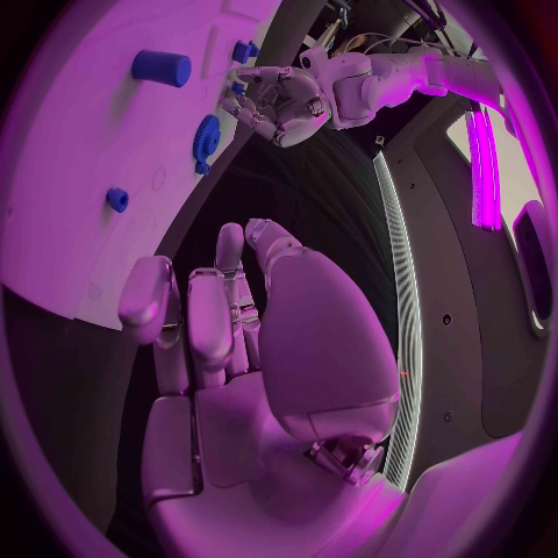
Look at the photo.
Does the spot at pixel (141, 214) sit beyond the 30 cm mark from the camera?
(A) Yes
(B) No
(B) No
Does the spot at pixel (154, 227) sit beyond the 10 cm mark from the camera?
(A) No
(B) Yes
(B) Yes
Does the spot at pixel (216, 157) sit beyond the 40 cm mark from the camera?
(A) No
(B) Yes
(A) No
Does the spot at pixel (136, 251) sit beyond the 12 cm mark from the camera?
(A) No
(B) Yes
(B) Yes
